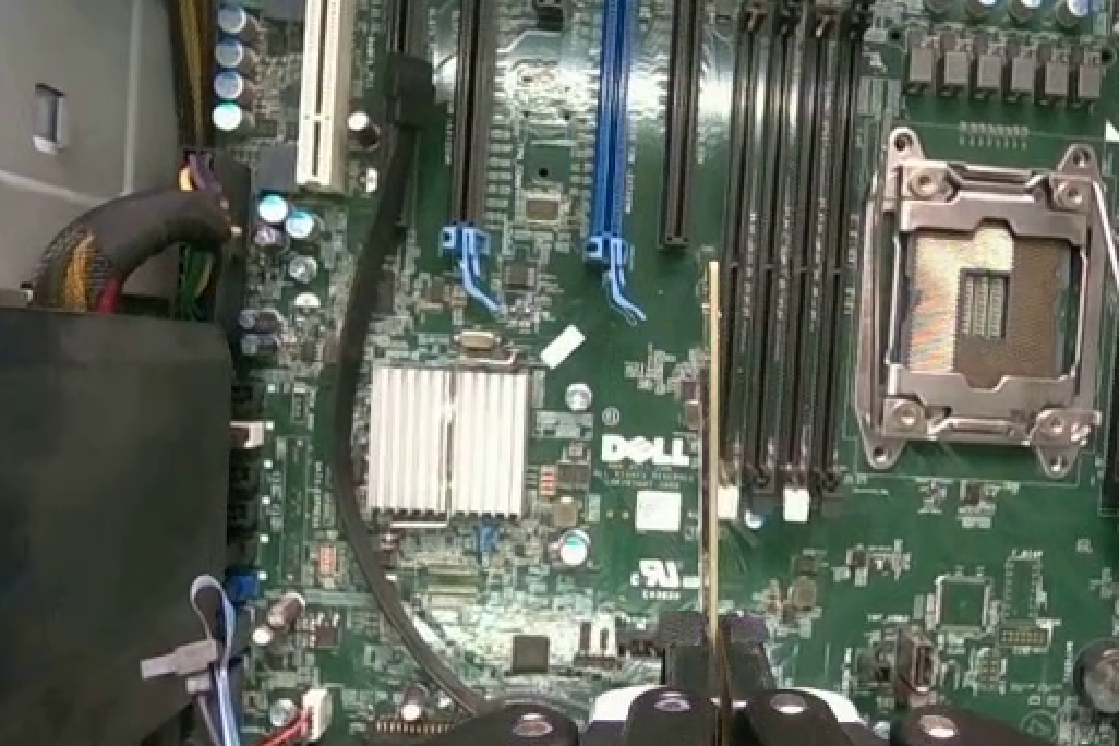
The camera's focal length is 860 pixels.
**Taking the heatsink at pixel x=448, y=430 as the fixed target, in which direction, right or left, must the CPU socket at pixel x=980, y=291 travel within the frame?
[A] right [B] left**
[B] left

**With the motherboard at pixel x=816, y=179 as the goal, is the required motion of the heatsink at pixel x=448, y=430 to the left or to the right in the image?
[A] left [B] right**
[B] right

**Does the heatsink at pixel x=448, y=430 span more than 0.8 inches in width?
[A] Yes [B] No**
[A] Yes

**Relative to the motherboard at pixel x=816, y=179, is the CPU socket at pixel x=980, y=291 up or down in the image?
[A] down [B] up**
[A] down

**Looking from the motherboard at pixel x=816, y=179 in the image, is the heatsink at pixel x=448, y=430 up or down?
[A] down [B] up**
[A] down

